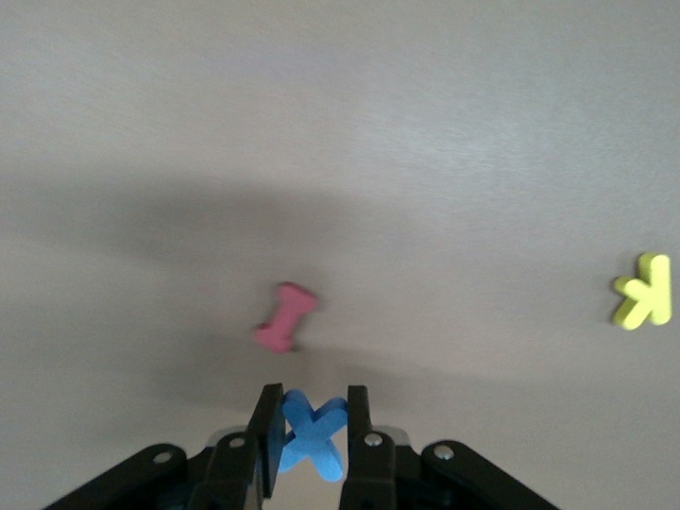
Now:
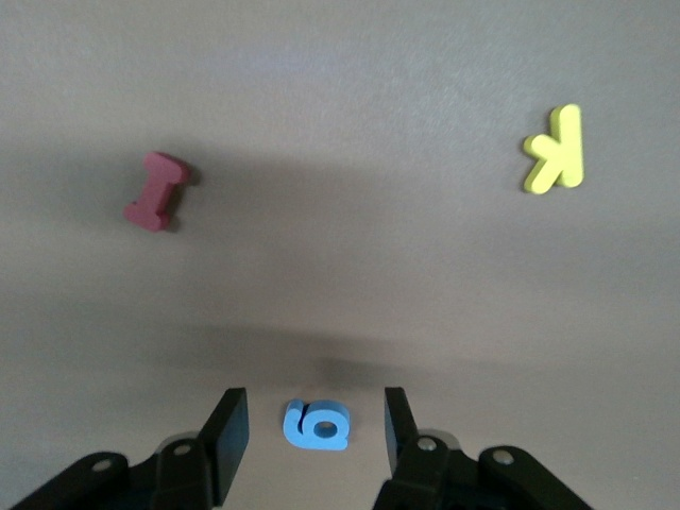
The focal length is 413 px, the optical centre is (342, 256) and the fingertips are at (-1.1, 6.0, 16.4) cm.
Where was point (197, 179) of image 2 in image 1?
[321, 305]
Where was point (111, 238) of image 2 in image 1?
[240, 356]
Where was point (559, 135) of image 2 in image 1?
[650, 279]
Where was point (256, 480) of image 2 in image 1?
out of view
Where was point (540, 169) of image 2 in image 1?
[631, 307]
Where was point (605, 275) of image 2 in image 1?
out of view
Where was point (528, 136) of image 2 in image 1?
[619, 277]
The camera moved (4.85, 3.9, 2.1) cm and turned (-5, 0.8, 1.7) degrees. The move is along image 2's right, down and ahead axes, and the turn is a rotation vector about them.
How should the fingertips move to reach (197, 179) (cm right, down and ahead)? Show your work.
Match in image 1: (321, 305)
Lens distortion: small
Corrected for the turn = (321, 305) rotated by (5, -0.8, -1.7) degrees = (316, 269)
Parallax in x = 316 - 197 = 119 px
Pixels from centre = 316 - 342 = -26 px
Depth = (focal length · move right - pixels from centre · move ahead) / parallax = (413 · 4.85 - (-26) · 2.1) / 119 = (2003.05 - (-54.6)) / 119 = 2057.65 / 119 = 17.3 cm
Right of the camera = (x - centre x) · depth / focal length = (197 - 342) · 17.3 / 413 = -6.1 cm
Down from the camera = (y - centre y) · depth / focal length = (179 - 256) · 17.3 / 413 = -3.2 cm
From the fingertips = (right, down, depth) - fingertips = (-6.1, -3.2, 17.3) - (-1.1, 6.0, 16.4) = (-5.0, -9.2, 0.9) cm
Between the fingers? no
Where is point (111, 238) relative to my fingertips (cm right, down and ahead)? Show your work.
Match in image 1: (240, 356)
Lens distortion: small
Corrected for the turn = (240, 356) rotated by (5, -0.8, -1.7) degrees = (238, 322)
Parallax in x = 238 - 111 = 127 px
Pixels from centre = 238 - 342 = -104 px
Depth = (focal length · move right - pixels from centre · move ahead) / parallax = (413 · 4.85 - (-104) · 2.1) / 127 = (2003.05 - (-218.4)) / 127 = 2221.45 / 127 = 17.5 cm
Right of the camera = (x - centre x) · depth / focal length = (111 - 342) · 17.5 / 413 = -9.8 cm
Down from the camera = (y - centre y) · depth / focal length = (238 - 256) · 17.5 / 413 = -0.8 cm
From the fingertips = (right, down, depth) - fingertips = (-9.8, -0.8, 17.5) - (-1.1, 6.0, 16.4) = (-8.7, -6.8, 1.1) cm
Between the fingers? no
